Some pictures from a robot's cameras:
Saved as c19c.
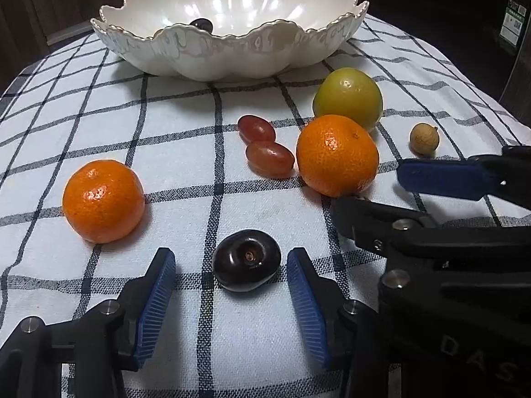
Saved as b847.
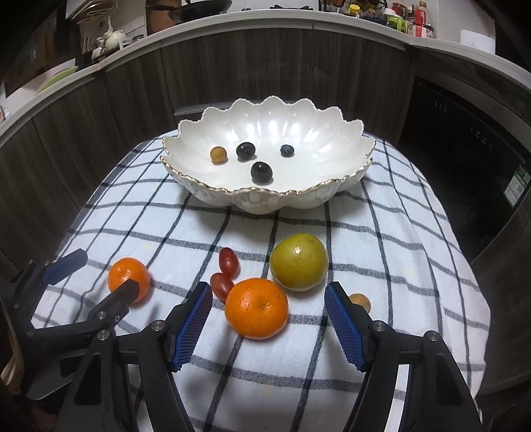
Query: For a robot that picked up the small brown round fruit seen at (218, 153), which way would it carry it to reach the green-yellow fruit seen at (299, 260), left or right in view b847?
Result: Right
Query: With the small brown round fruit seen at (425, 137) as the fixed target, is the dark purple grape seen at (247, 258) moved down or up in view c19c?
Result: Up
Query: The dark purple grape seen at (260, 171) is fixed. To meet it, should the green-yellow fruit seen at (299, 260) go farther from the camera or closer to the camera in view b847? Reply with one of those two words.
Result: Farther
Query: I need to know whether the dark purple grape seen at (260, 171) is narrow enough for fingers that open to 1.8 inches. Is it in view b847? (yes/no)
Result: Yes
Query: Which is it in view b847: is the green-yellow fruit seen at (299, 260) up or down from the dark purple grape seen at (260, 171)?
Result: Down
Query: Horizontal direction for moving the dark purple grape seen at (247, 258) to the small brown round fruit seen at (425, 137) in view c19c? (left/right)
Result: Right
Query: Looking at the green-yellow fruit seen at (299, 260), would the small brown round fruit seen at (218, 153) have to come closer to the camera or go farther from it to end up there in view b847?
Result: Closer
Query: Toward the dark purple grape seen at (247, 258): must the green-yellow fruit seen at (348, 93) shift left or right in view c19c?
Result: Left
